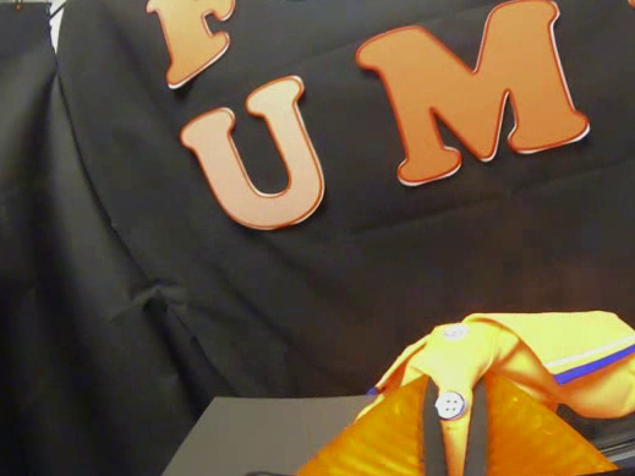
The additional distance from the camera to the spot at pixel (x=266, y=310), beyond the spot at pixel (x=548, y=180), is 35.0 centimeters.
